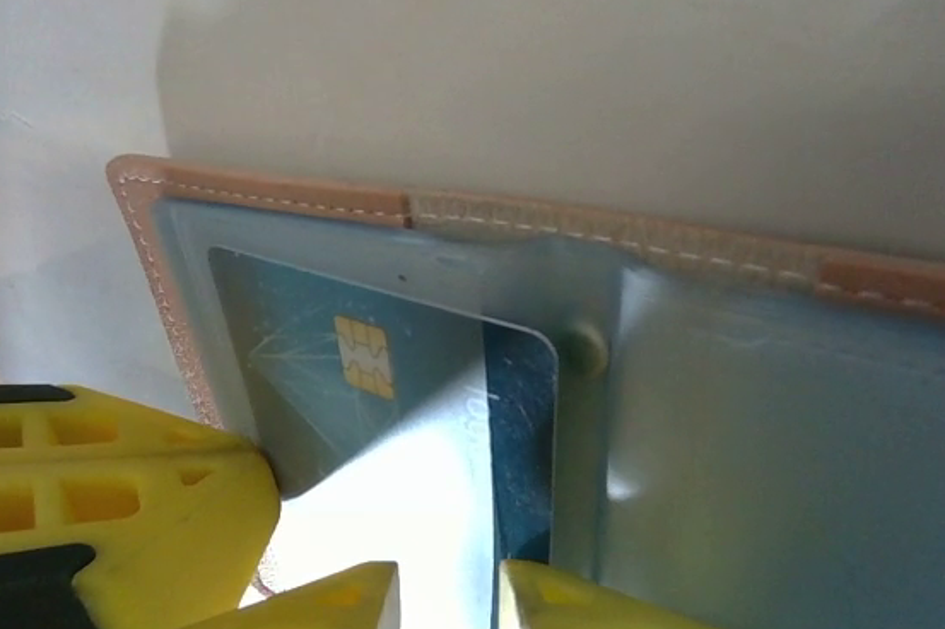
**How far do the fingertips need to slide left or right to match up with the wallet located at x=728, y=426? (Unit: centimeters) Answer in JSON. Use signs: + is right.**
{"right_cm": 2.7}

